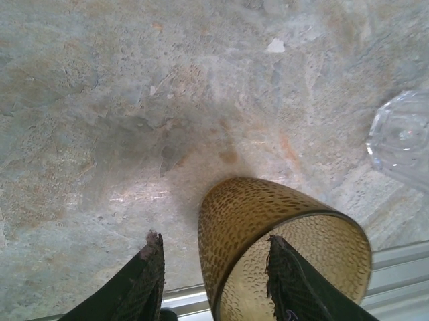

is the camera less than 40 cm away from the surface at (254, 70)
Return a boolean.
True
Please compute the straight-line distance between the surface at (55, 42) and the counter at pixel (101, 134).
Close to 4.8 cm.
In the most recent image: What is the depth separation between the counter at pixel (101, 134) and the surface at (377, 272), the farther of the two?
I'd say 10.0 cm.
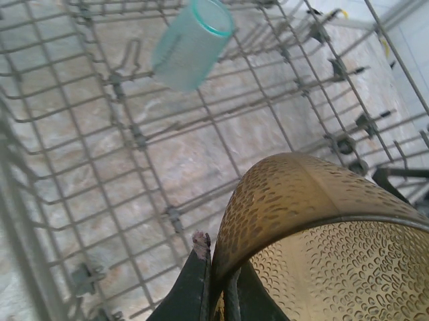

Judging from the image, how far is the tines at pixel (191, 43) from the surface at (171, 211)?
20.8 cm or so.
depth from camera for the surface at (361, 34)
Approximately 66.1 cm.
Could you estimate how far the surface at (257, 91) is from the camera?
46.8 cm from the camera.
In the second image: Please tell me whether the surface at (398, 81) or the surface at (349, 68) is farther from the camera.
The surface at (398, 81), I'd say.
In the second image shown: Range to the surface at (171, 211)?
About 35.1 cm.
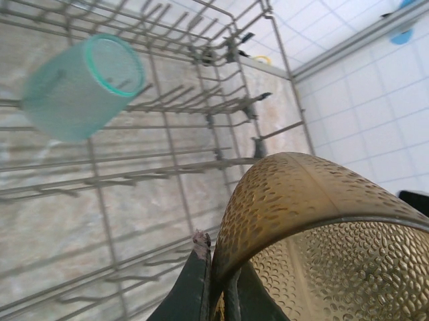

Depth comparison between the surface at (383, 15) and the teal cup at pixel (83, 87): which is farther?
My answer is the surface at (383, 15).
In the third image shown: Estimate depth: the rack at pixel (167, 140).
Close to 41.0 cm.
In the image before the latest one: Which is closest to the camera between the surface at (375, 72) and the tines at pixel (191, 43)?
That's the tines at pixel (191, 43).
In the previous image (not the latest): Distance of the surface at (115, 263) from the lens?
Approximately 30.9 cm.
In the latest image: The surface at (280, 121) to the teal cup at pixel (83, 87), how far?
Approximately 53.4 cm.
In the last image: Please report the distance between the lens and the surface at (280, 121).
Approximately 65.8 cm.
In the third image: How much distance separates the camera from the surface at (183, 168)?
Looks like 41.4 cm.
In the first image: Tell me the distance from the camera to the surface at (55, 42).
12.5 cm.
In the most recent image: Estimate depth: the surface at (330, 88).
Around 75.6 cm.
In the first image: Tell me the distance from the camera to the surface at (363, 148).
Estimated at 19.6 cm.
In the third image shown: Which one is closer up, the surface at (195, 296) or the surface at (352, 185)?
The surface at (195, 296) is the nearer one.
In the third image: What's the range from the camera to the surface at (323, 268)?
12.1 cm from the camera.
